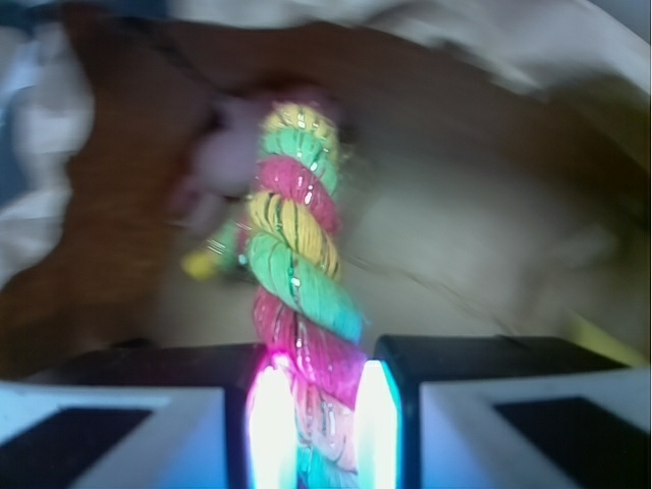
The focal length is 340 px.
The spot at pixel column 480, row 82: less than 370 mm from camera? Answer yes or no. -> yes
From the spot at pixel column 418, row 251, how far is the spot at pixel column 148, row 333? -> 161 mm
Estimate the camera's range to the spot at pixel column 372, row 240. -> 190 mm
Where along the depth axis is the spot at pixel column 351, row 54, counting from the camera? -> 203 mm
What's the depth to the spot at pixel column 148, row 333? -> 191 mm
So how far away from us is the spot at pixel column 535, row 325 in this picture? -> 172 mm
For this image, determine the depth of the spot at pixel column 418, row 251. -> 186 mm
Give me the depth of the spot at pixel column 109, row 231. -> 193 mm
